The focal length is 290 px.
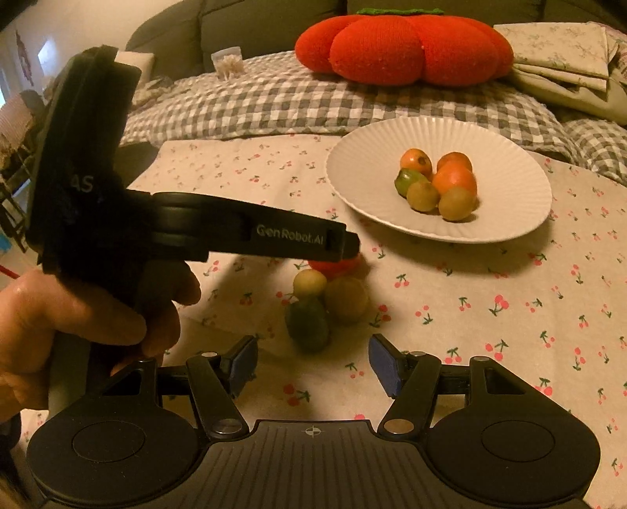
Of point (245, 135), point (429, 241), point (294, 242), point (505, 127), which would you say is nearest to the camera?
point (294, 242)

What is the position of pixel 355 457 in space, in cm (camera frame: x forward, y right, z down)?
(4.8, 0.8, 3.6)

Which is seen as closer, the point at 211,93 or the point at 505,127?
the point at 505,127

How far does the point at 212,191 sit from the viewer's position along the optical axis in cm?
34.0

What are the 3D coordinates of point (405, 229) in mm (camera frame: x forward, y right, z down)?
(182, 58, -27)

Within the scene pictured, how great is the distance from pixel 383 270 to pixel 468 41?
1.080 ft

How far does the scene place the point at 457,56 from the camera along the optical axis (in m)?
0.260

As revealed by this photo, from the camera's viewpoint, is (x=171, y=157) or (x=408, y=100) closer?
(x=408, y=100)

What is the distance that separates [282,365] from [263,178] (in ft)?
0.752

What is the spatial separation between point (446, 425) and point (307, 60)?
0.466 m

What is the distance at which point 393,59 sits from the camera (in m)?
0.284

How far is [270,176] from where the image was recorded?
32.5 centimetres

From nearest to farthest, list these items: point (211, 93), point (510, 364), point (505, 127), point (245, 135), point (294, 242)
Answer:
point (294, 242) < point (510, 364) < point (505, 127) < point (245, 135) < point (211, 93)

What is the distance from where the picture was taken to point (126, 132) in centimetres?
55.6

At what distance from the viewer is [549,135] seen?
249 millimetres

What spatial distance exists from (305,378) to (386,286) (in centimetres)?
8.7

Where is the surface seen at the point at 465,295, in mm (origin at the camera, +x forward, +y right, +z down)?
(188, 107, 17)

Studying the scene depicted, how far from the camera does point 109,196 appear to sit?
3.35 inches

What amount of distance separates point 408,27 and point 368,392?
41.6cm

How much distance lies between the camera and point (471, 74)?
0.276m

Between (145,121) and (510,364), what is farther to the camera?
(145,121)

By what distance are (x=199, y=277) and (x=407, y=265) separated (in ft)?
0.581

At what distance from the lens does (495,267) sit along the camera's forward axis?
0.197m
